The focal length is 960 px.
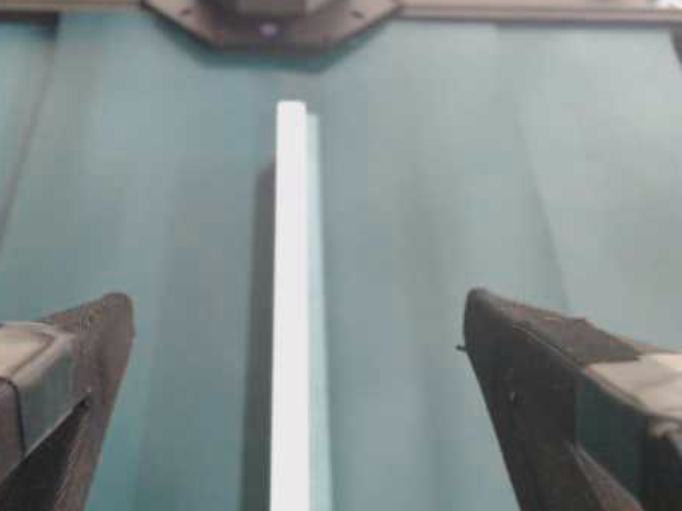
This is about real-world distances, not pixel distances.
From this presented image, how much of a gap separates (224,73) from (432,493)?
1.100 ft

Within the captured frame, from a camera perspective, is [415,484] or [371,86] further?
[371,86]

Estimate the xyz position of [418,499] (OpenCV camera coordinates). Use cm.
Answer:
(3.4, 10.6, 41.8)

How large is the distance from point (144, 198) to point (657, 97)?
374 millimetres

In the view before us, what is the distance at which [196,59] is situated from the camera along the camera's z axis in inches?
25.46

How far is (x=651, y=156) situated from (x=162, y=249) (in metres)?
0.33

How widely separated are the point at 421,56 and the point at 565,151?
0.12 metres

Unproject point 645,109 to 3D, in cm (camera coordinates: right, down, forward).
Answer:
(21.1, -10.2, 67.7)

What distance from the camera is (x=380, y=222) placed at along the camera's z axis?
544 mm

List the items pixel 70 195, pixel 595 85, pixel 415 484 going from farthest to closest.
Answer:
1. pixel 595 85
2. pixel 70 195
3. pixel 415 484

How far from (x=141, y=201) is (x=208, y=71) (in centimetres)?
13.3

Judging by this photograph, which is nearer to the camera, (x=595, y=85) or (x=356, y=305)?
(x=356, y=305)

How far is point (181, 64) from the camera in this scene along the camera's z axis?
643 mm

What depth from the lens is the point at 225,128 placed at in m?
0.60

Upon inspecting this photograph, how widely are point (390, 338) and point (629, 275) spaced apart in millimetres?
159

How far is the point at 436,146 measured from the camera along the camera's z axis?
59.6 centimetres

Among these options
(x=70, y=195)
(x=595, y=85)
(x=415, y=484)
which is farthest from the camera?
(x=595, y=85)

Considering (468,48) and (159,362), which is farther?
(468,48)

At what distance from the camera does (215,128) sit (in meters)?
0.60

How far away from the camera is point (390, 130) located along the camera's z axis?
60.5cm

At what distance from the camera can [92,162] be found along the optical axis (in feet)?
1.86

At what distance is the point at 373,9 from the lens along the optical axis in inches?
28.66

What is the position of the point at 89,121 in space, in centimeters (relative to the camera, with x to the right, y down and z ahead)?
(-15.7, -8.4, 59.5)
